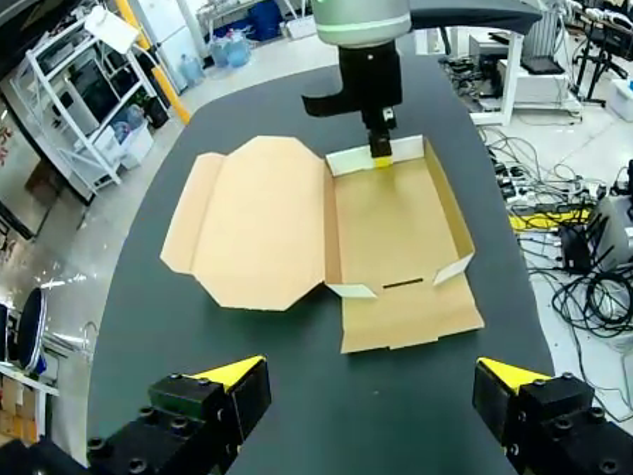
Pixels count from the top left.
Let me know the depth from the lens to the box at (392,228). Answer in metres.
Approx. 0.35 m.
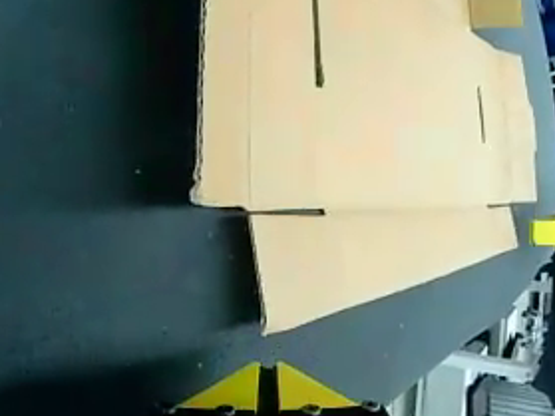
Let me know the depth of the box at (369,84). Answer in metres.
Approx. 0.18 m.
